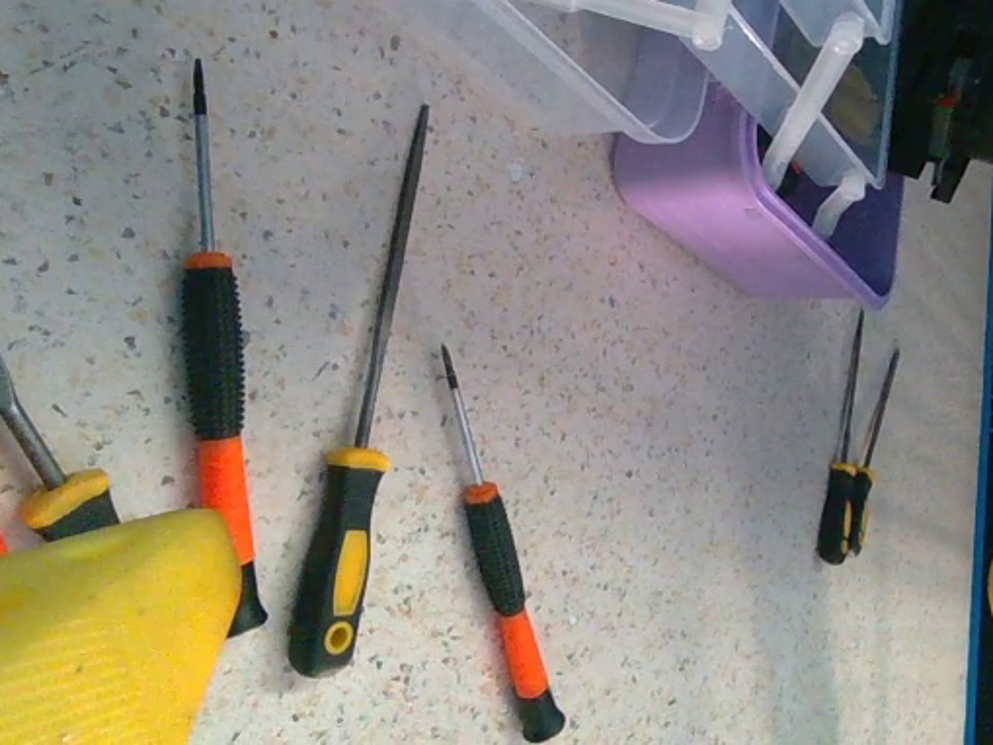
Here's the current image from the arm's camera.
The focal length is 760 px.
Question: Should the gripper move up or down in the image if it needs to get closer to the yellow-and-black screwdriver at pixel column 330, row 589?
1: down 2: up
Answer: 1

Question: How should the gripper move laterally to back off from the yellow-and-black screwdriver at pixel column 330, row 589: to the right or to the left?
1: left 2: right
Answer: 2

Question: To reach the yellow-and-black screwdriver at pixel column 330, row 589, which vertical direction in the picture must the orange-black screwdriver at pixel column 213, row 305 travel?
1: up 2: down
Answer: 2

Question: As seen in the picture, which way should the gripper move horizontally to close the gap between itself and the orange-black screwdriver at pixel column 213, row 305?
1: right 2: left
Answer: 2

